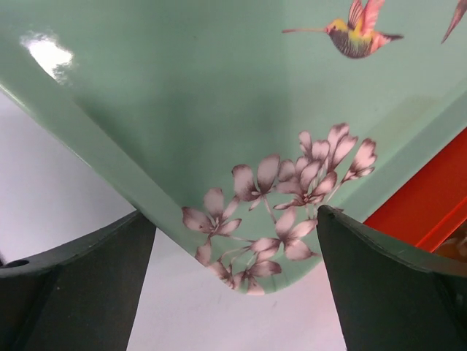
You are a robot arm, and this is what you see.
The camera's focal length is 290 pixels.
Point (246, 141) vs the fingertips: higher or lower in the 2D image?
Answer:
Higher
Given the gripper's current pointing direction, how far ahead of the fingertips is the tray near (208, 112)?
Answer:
3.4cm
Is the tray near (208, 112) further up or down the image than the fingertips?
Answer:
Up
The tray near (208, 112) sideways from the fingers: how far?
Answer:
Left by 1.3cm
